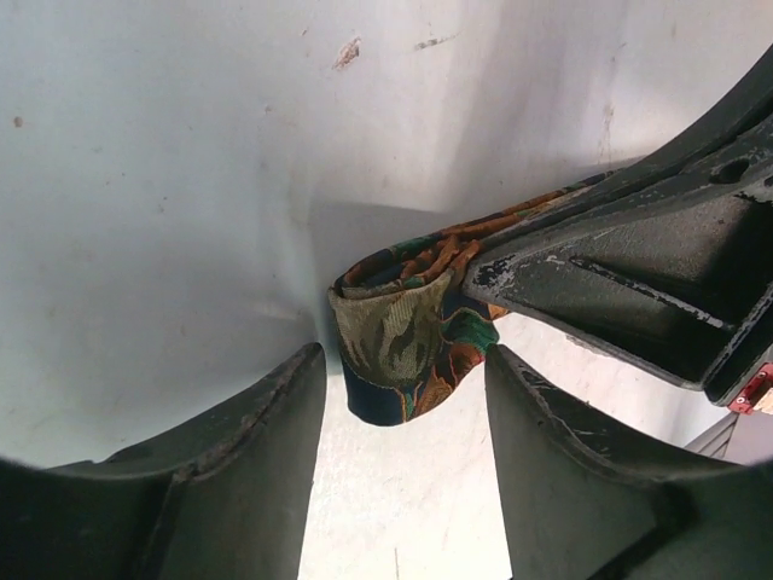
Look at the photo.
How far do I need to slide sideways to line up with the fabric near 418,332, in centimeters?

The lateral shift required before the jaws line up with the fabric near 418,332 is 0.6 cm to the right.

